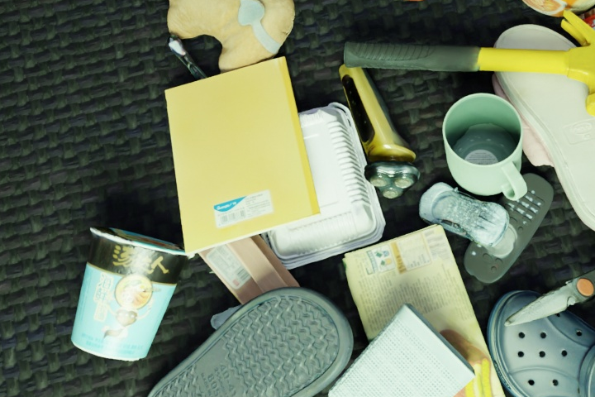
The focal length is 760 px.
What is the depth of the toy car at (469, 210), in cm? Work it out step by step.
Endpoints: (420, 198), (504, 231)
True size ≈ 9.9 cm
Size in pixels = √((504 − 420)² + (231 − 198)²) = 90 px
Depth = focal length × true size ÷ size in pixels = 760 × 9.9 ÷ 90 = 83.6 cm
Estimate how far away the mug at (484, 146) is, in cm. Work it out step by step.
Endpoints: (484, 93), (484, 196)
True size ≈ 11.1 cm
Size in pixels = 196 − 93 = 103 px
Depth = focal length × true size ÷ size in pixels = 760 × 11.1 ÷ 103 = 81.9 cm
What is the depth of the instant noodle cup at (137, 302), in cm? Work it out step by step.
Endpoints: (139, 234), (117, 360)
True size ≈ 13.5 cm
Size in pixels = √((139 − 117)² + (360 − 234)²) = 128 px
Depth = focal length × true size ÷ size in pixels = 760 × 13.5 ÷ 128 = 80.2 cm
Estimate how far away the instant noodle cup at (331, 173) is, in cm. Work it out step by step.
Endpoints: (301, 111), (345, 252)
True size ≈ 16.5 cm
Size in pixels = √((345 − 301)² + (252 − 111)²) = 148 px
Depth = focal length × true size ÷ size in pixels = 760 × 16.5 ÷ 148 = 84.7 cm
